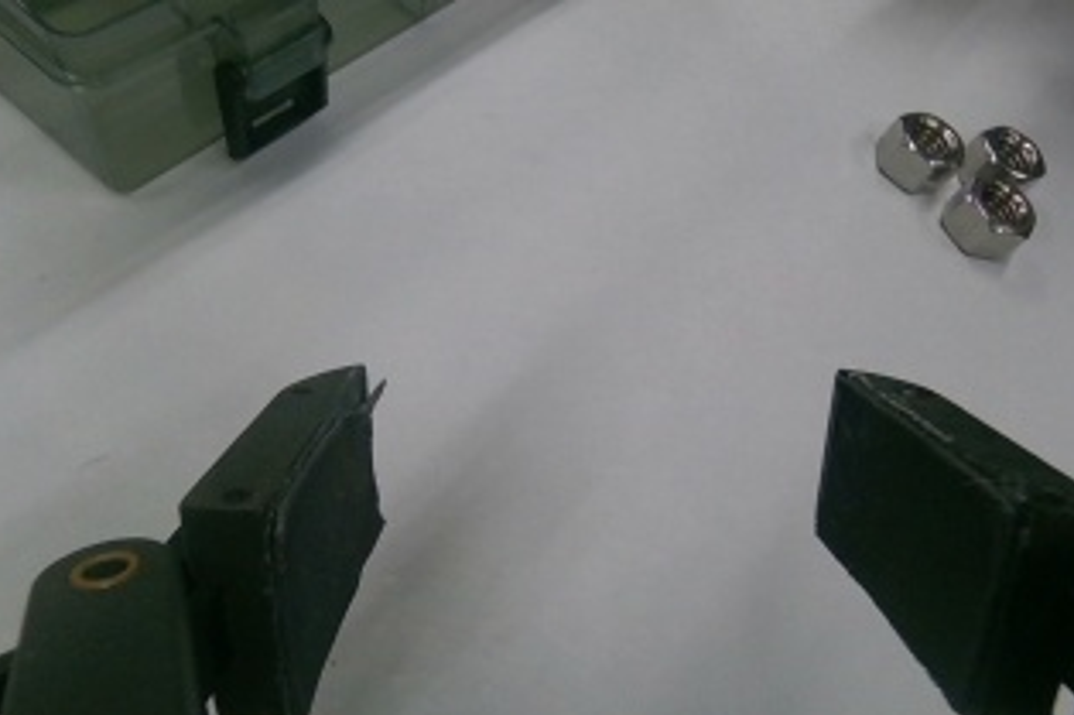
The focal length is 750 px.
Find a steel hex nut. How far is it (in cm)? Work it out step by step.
Pixel: (918, 145)
Edges: (891, 180), (947, 124)
Size in pixels = sqrt((947 - 891)^2 + (180 - 124)^2) = 79 px
Real size: about 2.2 cm
Depth = focal length * real size / size in pixels = 750 * 2.2 / 79 = 20.9 cm
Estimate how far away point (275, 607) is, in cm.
7.0
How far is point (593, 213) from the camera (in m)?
0.185
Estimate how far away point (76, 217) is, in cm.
15.2
